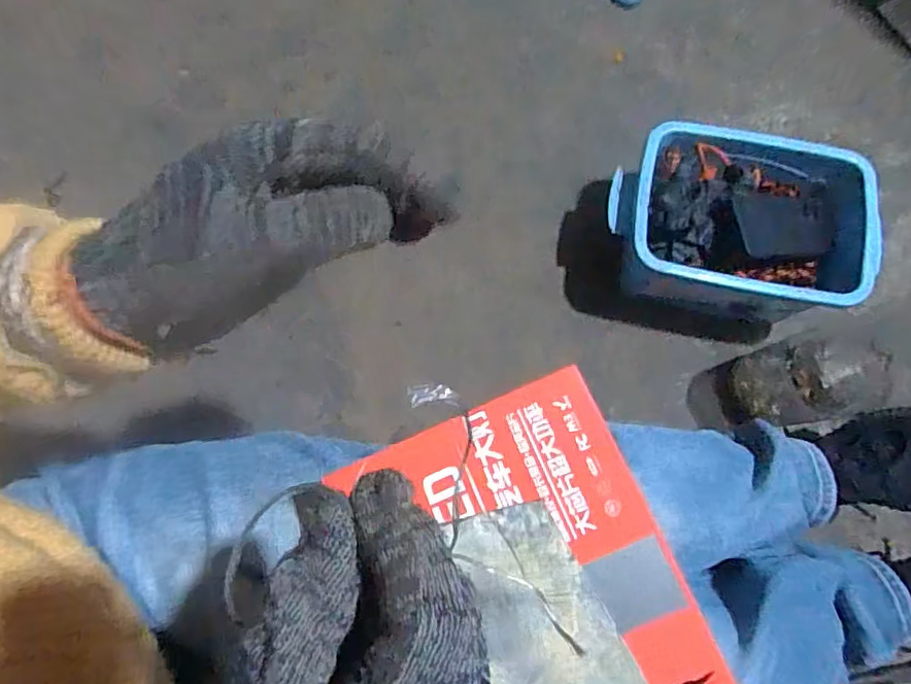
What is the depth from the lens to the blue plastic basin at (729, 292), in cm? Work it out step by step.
Edges: (606, 201), (884, 248)
Actual span across the view: about 35.4 cm
Apparent span = sqrt((884 - 606)^2 + (248 - 201)^2) = 282 px
Focal length: about 590 px
Depth = focal length * actual span / apparent span = 590 * 35.4 / 282 = 74.1 cm
